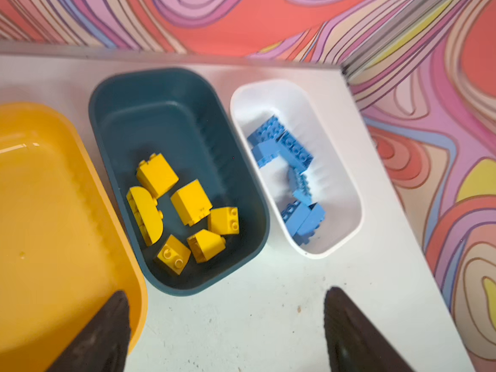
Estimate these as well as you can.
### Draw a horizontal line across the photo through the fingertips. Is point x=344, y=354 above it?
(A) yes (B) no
B

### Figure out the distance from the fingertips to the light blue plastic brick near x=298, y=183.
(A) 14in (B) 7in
A

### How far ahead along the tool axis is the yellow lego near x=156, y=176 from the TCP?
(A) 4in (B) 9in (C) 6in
B

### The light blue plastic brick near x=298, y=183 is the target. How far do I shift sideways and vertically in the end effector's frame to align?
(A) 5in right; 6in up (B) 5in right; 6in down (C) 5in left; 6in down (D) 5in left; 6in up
B

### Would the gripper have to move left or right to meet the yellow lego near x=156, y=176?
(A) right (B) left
B

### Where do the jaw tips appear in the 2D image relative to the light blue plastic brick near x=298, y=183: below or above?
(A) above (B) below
B

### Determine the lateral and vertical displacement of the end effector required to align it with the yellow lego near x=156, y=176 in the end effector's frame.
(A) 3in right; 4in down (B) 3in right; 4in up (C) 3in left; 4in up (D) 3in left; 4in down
D

